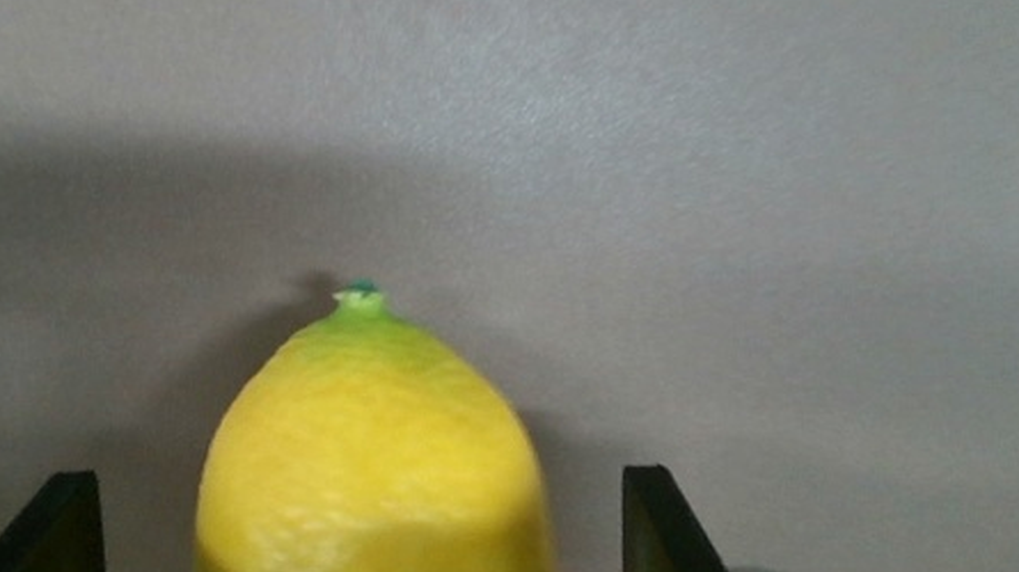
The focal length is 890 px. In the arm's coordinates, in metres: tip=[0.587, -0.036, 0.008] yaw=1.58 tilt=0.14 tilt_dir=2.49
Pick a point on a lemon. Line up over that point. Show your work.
Lemon: at (376, 511)
Where the gripper would land: (364, 481)
Gap right in the picture ≈ 0.001 m
Gap up in the picture ≈ 0.011 m, ignoring height (the point only appears below the landing spot because of the viewpoint)
Picture right, in the arm's axes = (cos(yaw), sin(yaw)) = (cos(1.58), sin(1.58)) = (-0.009, 1.000)
Picture up, in the arm's axes = (-sin(yaw), cos(yaw)) = (-1.000, -0.009)
Move = gap right * picture right + gap up * picture up = 0.001 * (-0.009, 1.000) + 0.011 * (-1.000, -0.009) = (-0.011, 0.001) m
New position = tip + move = (0.587, -0.036) + (-0.011, 0.001) = (0.576, -0.035) m
Distance to move = sqrt((-0.011)^2 + 0.001^2) = 0.011 m
Lined up already (within 0.02 m)? 0.011 < 0.02, so yes
